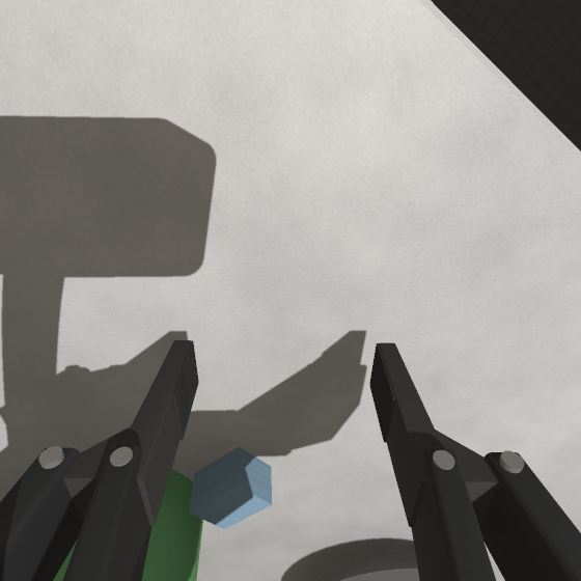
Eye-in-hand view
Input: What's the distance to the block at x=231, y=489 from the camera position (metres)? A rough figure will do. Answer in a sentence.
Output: The block at x=231, y=489 lies at roughly 0.16 metres from the camera.
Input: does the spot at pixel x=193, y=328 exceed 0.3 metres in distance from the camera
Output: no
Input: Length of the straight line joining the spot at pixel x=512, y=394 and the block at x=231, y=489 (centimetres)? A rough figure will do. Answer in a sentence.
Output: The distance separating the spot at pixel x=512, y=394 and the block at x=231, y=489 is roughly 12 centimetres.
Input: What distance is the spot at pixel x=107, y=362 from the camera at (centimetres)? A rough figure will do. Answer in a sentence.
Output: The depth of the spot at pixel x=107, y=362 is 14 centimetres.
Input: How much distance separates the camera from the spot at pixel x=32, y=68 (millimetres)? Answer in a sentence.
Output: The spot at pixel x=32, y=68 appears at a camera distance of 91 millimetres.
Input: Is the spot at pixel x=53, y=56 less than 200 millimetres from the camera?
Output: yes
